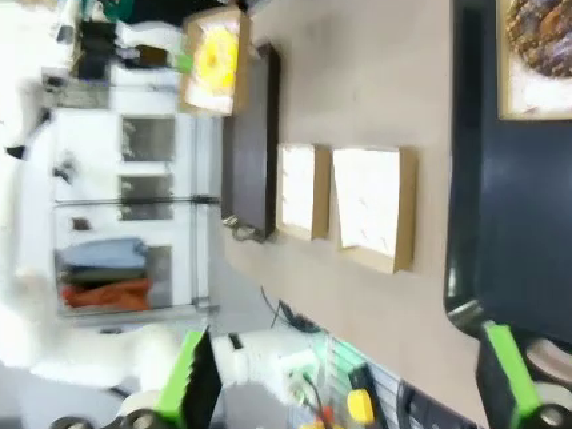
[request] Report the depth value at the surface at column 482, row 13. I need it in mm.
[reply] roughly 412 millimeters
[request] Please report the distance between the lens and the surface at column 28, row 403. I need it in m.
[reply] roughly 3.670 meters
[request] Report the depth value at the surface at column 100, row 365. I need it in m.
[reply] roughly 0.870 meters
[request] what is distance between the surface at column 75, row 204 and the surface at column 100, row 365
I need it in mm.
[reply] roughly 3310 millimeters
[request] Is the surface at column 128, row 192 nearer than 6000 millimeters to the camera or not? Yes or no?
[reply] yes
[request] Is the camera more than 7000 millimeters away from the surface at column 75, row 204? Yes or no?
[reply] no
